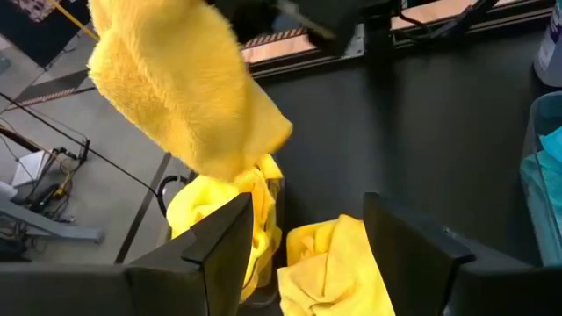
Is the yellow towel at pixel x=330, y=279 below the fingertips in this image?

Yes.

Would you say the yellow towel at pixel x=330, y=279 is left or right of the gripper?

Confirmed: right.

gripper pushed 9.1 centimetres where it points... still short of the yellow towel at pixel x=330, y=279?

yes

